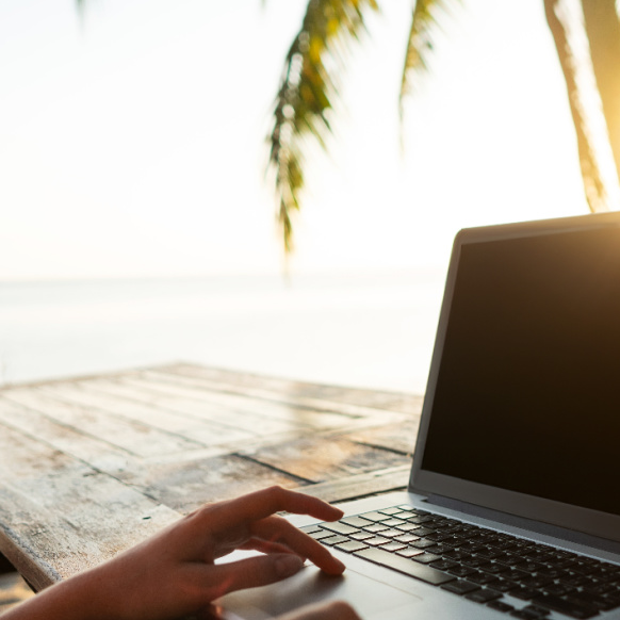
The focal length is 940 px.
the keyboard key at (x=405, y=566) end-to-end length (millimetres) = 81
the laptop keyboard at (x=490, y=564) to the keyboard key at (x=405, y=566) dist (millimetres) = 55
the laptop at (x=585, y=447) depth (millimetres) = 679
